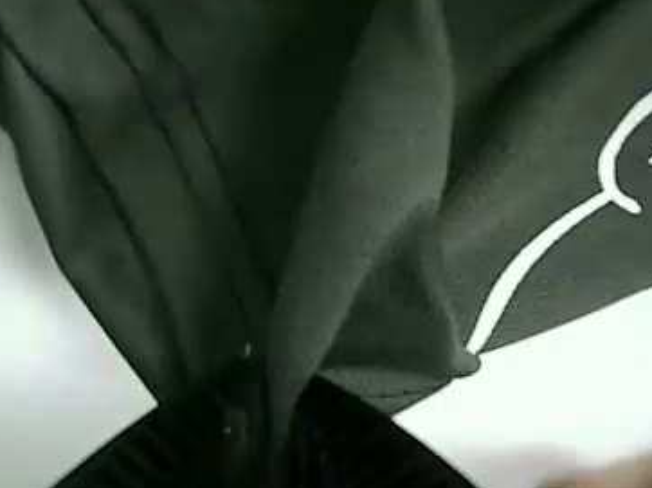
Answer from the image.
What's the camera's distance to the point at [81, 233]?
15.4 centimetres.
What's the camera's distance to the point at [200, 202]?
15.8 centimetres.
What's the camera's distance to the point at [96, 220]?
15.5 centimetres.
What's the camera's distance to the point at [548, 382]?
21.3 centimetres.
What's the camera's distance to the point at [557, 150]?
16.7 centimetres.
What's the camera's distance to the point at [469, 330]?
19.0 centimetres.
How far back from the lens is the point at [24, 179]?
14.6 centimetres.
